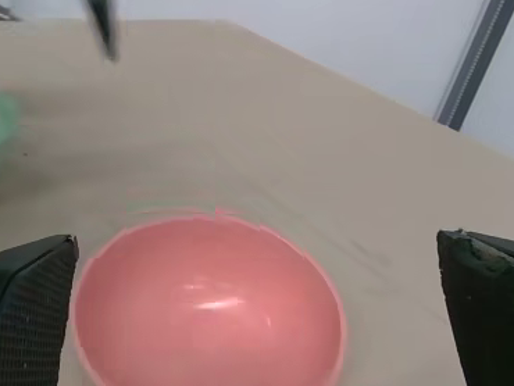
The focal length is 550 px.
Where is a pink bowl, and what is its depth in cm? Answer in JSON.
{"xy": [210, 324], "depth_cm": 31.6}
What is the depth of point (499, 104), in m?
0.864
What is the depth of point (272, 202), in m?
0.463
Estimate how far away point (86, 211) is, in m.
0.393
